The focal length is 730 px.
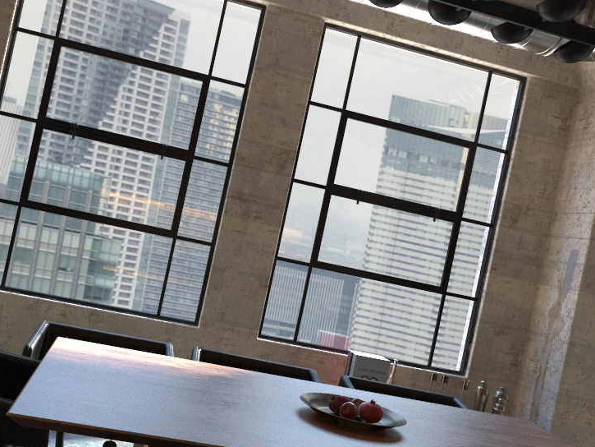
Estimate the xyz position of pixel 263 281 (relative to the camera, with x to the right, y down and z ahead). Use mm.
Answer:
(-267, 448, 5621)

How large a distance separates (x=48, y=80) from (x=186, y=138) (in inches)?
42.7

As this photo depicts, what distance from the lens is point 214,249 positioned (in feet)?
18.3

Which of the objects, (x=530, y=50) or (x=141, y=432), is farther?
(x=530, y=50)

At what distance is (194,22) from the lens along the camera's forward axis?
5548 millimetres

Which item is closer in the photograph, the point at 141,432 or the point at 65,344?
the point at 141,432

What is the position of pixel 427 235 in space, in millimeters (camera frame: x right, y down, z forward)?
(1058, 98, 5972)

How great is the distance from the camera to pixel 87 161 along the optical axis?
5399 millimetres

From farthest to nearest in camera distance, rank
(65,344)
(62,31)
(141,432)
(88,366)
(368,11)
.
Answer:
(368,11) → (62,31) → (65,344) → (88,366) → (141,432)

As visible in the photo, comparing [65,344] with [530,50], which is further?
[530,50]

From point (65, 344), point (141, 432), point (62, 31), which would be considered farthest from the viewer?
point (62, 31)

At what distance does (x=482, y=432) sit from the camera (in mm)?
3242

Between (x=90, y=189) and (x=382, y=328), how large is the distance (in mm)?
2537

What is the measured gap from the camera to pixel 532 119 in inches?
239

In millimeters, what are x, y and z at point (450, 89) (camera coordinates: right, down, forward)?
(1246, -1096, 5993)

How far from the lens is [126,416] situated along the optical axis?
7.50 feet

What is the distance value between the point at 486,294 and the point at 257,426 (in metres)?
3.89

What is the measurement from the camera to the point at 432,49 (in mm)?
5883

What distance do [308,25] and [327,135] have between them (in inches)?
34.1

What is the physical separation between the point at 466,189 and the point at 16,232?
3546 millimetres

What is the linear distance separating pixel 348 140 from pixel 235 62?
1.08 meters

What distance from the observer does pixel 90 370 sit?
9.19 ft

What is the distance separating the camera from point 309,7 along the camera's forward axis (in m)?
5.60
